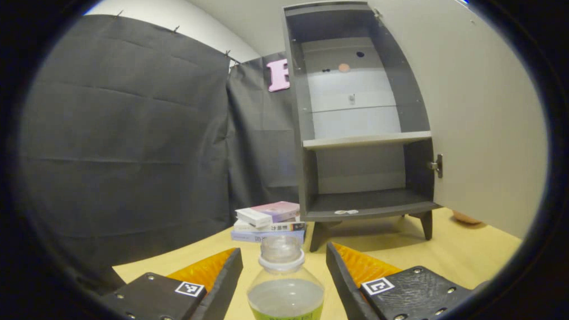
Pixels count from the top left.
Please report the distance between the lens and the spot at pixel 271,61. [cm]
Depth: 130.9 centimetres.
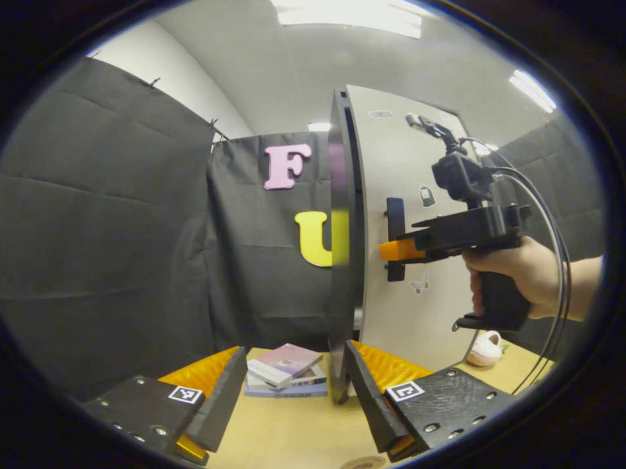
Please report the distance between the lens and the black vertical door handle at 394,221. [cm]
Depth: 32.2 centimetres.
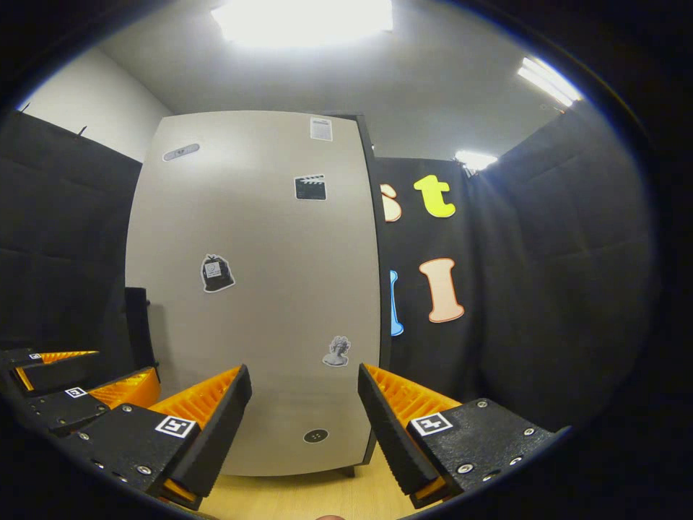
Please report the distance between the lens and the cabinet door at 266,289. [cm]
Depth: 26.3 centimetres.
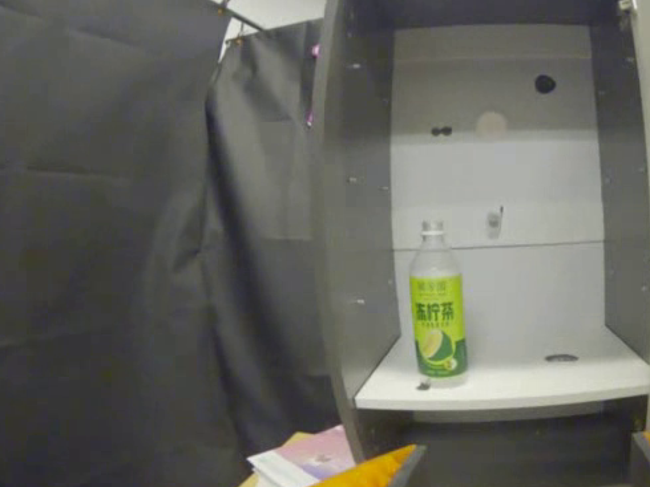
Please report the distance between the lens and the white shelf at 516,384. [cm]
Depth: 45.3 centimetres.
